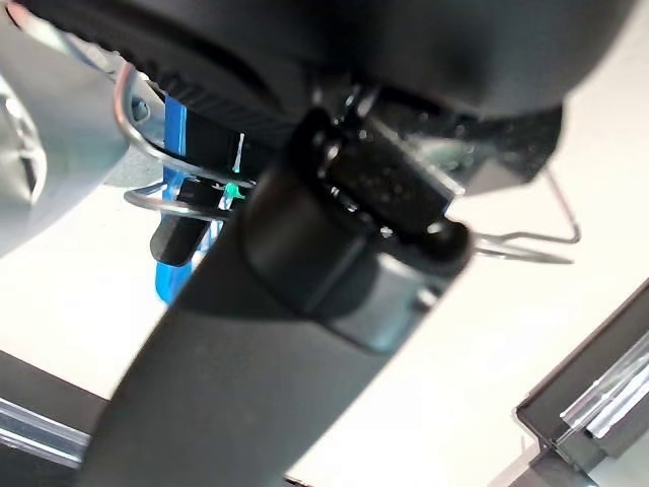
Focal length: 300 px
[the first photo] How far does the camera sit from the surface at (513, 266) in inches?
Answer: 31.3 inches
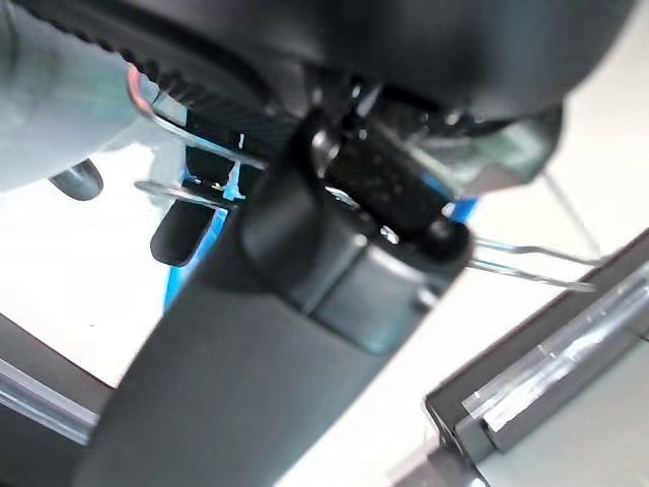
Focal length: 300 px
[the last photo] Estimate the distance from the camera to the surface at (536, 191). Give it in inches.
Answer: 33.8 inches
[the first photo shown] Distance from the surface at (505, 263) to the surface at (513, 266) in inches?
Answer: 1.3 inches
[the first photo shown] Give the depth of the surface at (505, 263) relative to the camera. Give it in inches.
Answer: 30.8 inches
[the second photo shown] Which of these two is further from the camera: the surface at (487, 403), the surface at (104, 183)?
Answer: the surface at (487, 403)
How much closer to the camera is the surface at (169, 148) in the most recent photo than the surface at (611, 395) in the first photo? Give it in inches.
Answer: 14.3 inches
